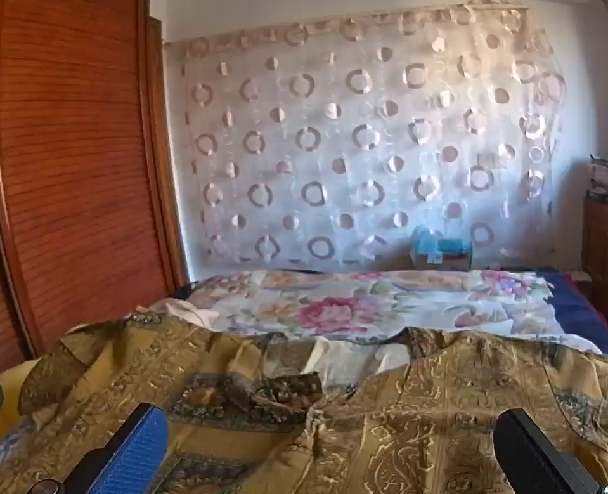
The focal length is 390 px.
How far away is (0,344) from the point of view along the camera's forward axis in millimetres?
736

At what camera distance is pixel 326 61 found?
6.609 ft

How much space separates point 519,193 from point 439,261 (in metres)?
0.617

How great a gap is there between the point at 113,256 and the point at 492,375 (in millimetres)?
1158

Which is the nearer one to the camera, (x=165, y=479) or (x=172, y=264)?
(x=165, y=479)

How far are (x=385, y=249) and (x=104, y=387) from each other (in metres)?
1.945

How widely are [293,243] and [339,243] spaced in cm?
27.5

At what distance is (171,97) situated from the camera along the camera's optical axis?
227.4 centimetres

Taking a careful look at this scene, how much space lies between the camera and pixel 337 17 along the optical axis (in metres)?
1.935

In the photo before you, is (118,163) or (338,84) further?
(338,84)

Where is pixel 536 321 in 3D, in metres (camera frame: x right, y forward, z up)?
(0.684, 0.990, -0.205)

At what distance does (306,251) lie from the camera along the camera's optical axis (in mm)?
2303

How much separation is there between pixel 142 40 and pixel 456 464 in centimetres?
159.3

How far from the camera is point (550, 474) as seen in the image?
0.059m

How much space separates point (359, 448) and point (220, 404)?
6.29 inches

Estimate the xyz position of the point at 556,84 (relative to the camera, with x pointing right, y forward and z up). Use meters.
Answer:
(1.360, 1.700, 0.958)

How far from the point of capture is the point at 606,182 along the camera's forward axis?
1580 mm

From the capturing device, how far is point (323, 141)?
6.993 feet

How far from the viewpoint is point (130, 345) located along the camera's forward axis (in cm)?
43.1

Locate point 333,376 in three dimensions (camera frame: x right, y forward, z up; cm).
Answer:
(3.2, 40.8, -14.0)

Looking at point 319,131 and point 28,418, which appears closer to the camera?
point 28,418

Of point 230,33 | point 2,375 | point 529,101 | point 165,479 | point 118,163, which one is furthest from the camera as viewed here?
point 230,33

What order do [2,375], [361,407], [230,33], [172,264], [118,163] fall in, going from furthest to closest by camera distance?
[230,33]
[172,264]
[118,163]
[2,375]
[361,407]
